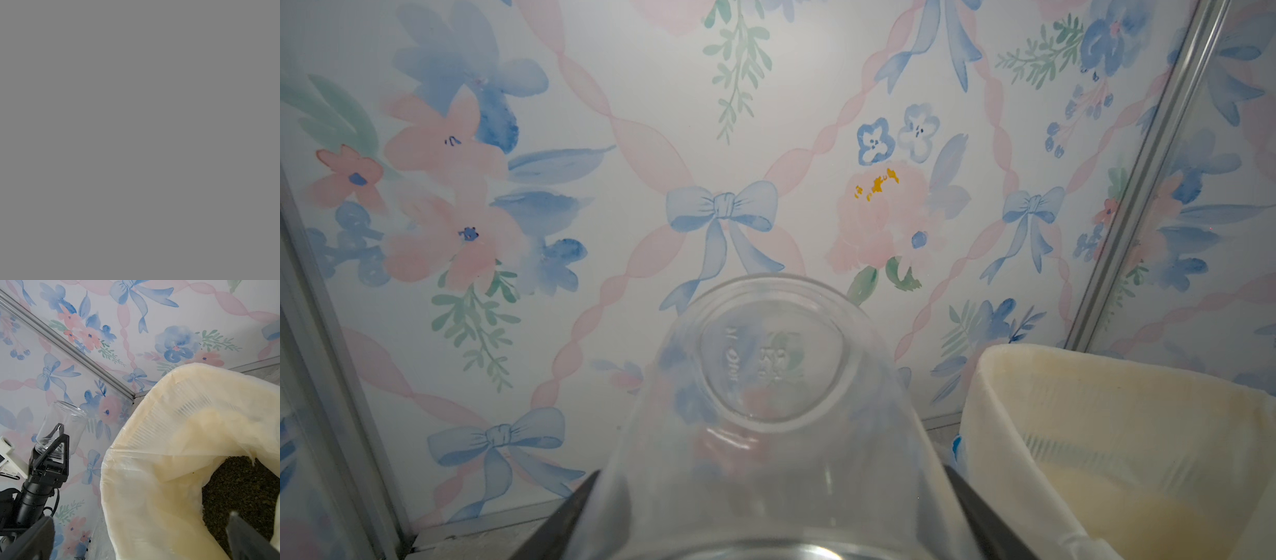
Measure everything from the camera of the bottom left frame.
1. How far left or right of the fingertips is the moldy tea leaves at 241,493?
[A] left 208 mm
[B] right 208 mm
[B]
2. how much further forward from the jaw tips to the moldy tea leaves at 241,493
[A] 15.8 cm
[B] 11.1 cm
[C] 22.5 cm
[C]
